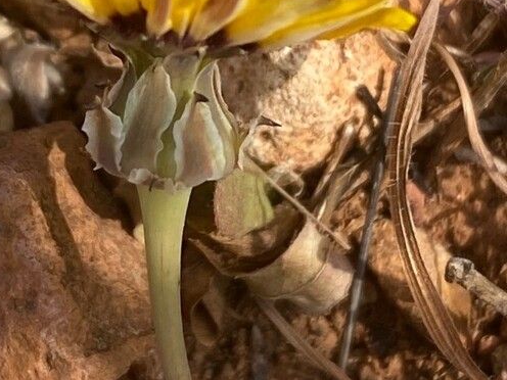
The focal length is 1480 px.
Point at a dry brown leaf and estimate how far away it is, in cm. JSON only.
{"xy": [305, 274], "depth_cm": 13.5}
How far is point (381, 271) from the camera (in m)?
0.140
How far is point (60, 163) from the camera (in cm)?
13.3
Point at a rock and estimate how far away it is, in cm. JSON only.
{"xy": [341, 62], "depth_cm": 13.7}
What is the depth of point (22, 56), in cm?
14.2
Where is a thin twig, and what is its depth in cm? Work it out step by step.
Pixel: (300, 206)
Endpoints: (246, 156), (349, 250)
Size in pixels = sqrt((349 - 246)^2 + (250 - 156)^2) = 139 px
True size ≈ 1.3 cm
Depth = focal length * true size / size in pixels = 1480 * 1.3 / 139 = 13.8 cm
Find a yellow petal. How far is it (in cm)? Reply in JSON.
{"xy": [333, 16], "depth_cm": 10.4}
